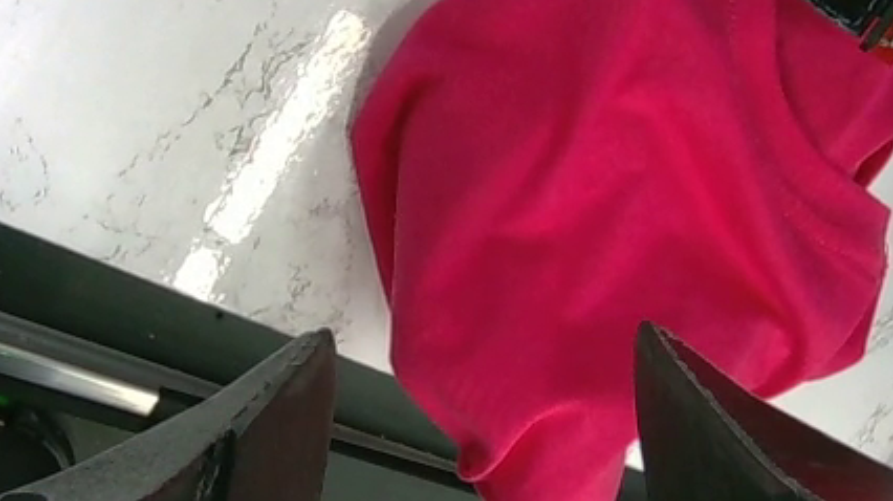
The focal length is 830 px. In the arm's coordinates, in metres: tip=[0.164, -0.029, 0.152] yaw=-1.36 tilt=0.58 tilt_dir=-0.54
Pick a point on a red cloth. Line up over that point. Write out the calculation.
Red cloth: pixel (619, 133)
Spot straight below the gripper: (302, 112)
Gap right in the picture ≈ 0.098 m
Gap up in the picture ≈ -0.010 m
Picture right, in the arm's axes = (cos(yaw), sin(yaw)) = (cos(-1.36), sin(-1.36)) = (0.209, -0.978)
Picture up, in the arm's axes = (-sin(yaw), cos(yaw)) = (0.978, 0.209)
Move = gap right × picture right + gap up × picture up = 0.098 × (0.209, -0.978) + (-0.010) × (0.978, 0.209) = (0.011, -0.098) m
Target = tip + move = (0.164, -0.029) + (0.011, -0.098) = (0.175, -0.127) m
Length of the move = √(0.011² + (-0.098)²) = 0.099 m
Lined up already (within 0.02 m)? 0.099 ≥ 0.02, so no
